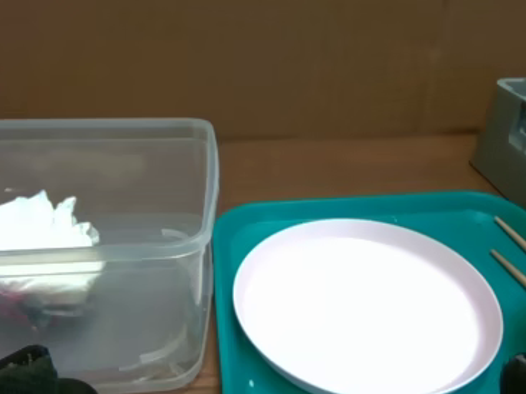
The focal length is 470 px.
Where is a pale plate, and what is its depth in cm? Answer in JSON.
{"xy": [370, 314], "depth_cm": 33.7}
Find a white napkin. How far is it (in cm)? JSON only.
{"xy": [23, 225], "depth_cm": 32.7}
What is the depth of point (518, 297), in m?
0.364
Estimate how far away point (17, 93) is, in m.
0.546
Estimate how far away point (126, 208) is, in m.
0.410
